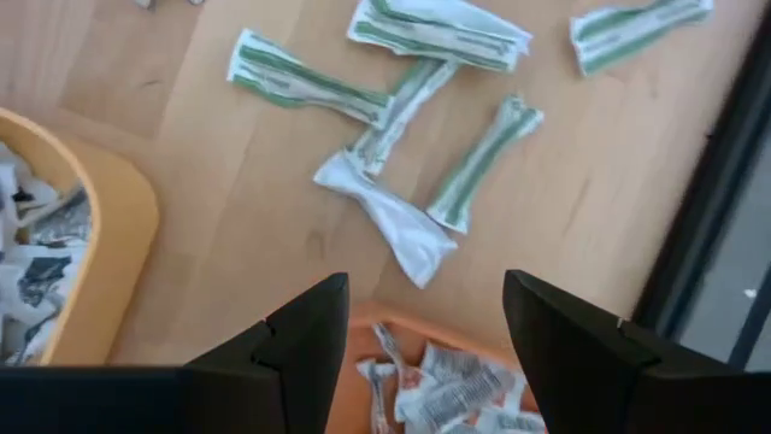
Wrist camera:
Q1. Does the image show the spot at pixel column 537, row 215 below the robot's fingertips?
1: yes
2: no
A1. 2

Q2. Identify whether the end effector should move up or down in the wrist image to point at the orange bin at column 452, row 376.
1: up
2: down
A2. 2

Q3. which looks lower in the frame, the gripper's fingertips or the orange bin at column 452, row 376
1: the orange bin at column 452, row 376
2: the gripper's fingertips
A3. 1

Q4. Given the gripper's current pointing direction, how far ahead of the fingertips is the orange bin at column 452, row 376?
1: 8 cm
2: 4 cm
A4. 1

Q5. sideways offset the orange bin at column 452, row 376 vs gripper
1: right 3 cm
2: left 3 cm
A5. 1

